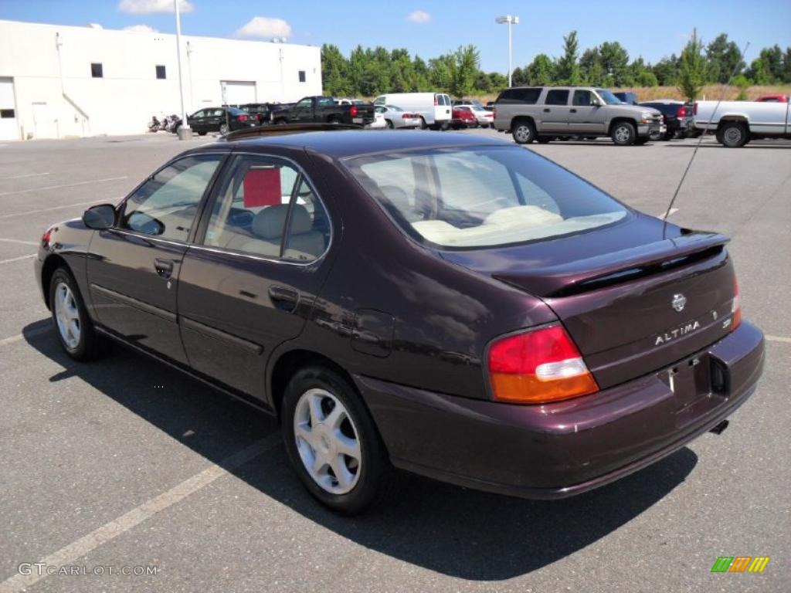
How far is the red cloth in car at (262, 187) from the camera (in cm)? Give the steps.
Endpoints: (261, 166), (261, 206)
Physical size ~ 19.8 cm
Size in the image = 206 - 166 = 40 px
Focal length ~ 770 px
Depth = focal length * physical size / size in the image = 770 * 19.8 / 40 = 381.1 cm
